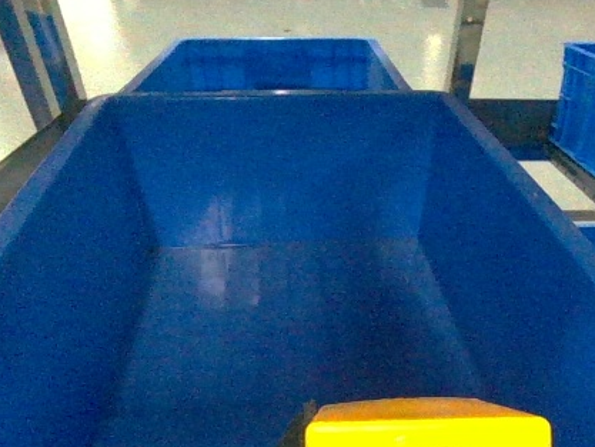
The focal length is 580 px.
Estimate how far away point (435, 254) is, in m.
0.610
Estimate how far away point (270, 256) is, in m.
0.644
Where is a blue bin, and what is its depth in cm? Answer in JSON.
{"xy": [191, 63], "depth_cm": 95.8}
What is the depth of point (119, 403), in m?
0.472
